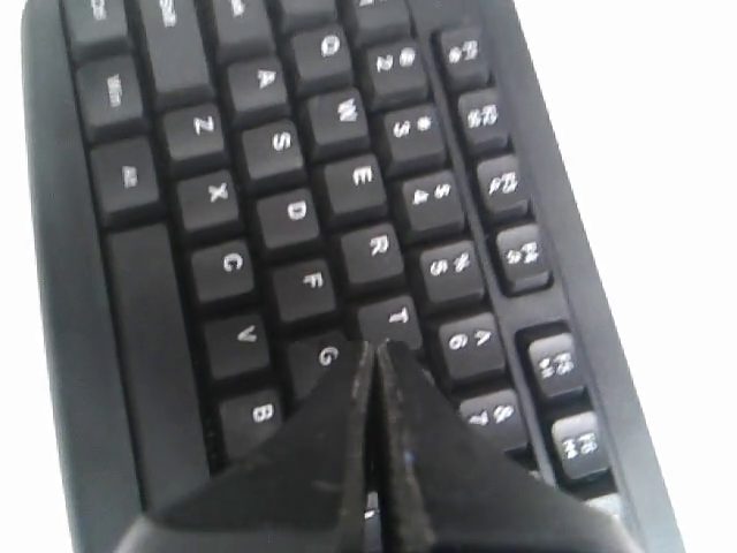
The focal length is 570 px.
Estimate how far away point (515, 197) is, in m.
0.15
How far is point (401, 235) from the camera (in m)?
0.15
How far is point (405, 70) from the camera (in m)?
0.15
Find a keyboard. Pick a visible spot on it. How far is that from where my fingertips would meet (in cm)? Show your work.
Where the fingertips would meet: at (375, 413), depth ≈ 12.0 cm
Keyboard: at (289, 219), depth ≈ 14.6 cm
Forward = object depth − fingertip depth = 14.6 − 12.0 = 2.6 cm
Right of the fingertips ≈ -2.2 cm
Down from the fingertips ≈ -4.3 cm
Distance = √(forward² + right² + down²) = √(2.6² + (-2.2)² + (-4.3)²) = 5.5 cm
